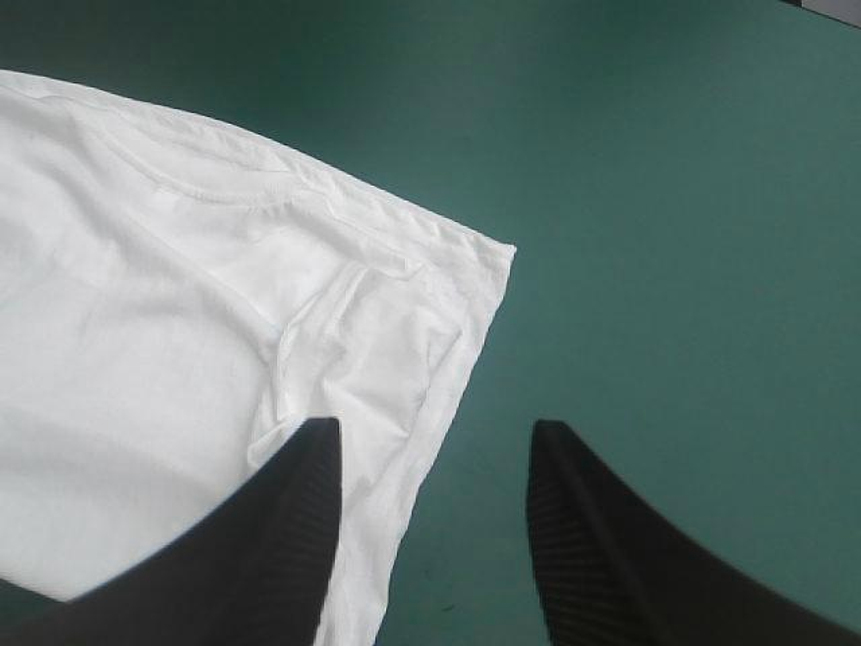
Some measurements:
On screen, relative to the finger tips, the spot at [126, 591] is lower.
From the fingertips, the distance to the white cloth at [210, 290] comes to 33.7 cm.
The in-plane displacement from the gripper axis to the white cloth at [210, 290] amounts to 14.2 cm to the left and 7.6 cm down.
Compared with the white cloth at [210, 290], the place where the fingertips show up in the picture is lower.
